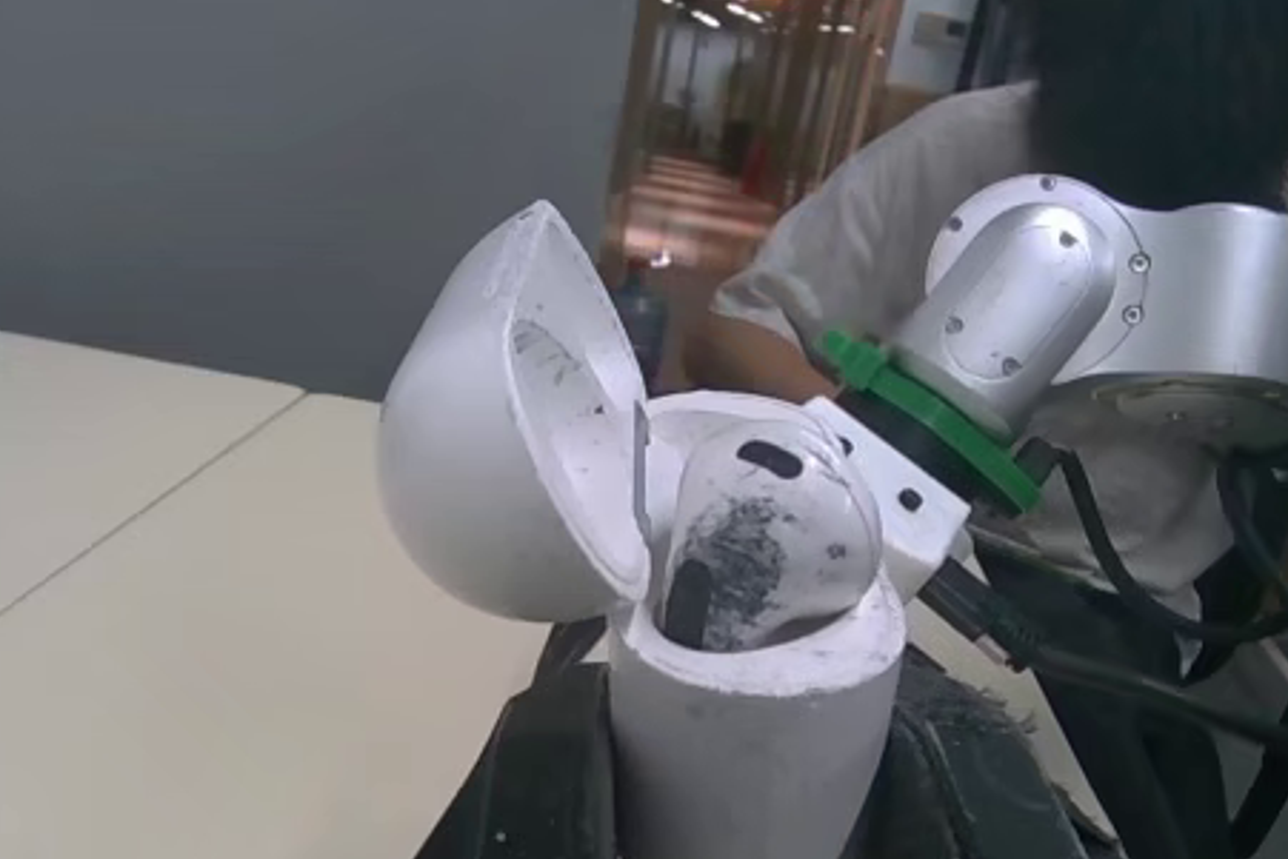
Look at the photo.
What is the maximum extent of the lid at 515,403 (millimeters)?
29 mm

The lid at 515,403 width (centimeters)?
1.8 cm

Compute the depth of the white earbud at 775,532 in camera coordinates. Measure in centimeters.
7.3 cm

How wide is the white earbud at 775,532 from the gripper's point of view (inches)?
0.5 in

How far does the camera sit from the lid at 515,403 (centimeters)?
6.9 cm

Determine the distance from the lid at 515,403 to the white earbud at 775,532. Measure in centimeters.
1.8 cm

